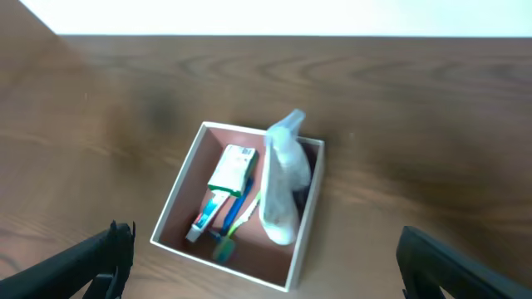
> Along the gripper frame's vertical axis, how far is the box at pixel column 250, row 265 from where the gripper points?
24.7 centimeters down
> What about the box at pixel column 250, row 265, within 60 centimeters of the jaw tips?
yes
